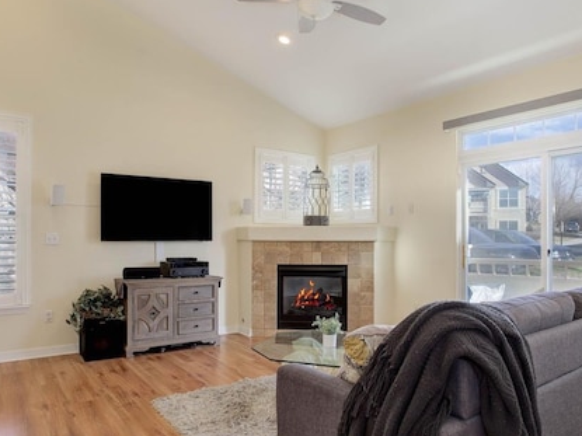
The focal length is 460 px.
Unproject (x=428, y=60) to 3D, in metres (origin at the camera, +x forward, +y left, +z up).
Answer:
(4.50, -1.35, 1.53)

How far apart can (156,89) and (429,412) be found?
16.1 feet

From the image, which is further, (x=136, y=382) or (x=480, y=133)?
(x=480, y=133)

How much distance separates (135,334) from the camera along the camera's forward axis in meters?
4.66

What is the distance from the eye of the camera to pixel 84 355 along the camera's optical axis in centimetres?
452

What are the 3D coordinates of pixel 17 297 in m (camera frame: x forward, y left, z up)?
(4.59, 2.61, -0.78)

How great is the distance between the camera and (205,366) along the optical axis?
14.0 ft

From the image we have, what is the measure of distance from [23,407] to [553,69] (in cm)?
501

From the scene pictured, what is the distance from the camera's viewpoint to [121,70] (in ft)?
17.0

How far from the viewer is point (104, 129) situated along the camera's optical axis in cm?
507

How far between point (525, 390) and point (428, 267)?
374 centimetres

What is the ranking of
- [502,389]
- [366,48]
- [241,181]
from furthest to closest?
[241,181] > [366,48] > [502,389]

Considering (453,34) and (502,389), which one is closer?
(502,389)

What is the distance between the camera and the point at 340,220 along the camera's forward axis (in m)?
6.25

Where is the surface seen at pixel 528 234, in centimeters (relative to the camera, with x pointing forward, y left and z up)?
(420, -223, -16)

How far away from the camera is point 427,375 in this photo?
1335mm

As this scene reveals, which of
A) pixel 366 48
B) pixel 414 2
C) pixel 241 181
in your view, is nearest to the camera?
pixel 414 2

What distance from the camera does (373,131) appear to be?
5853 millimetres

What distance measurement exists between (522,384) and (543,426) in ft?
1.31

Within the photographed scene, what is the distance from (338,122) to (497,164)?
2.41 meters

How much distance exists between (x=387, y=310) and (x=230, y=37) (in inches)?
141

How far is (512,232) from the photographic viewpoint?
434cm

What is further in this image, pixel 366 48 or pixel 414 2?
pixel 366 48
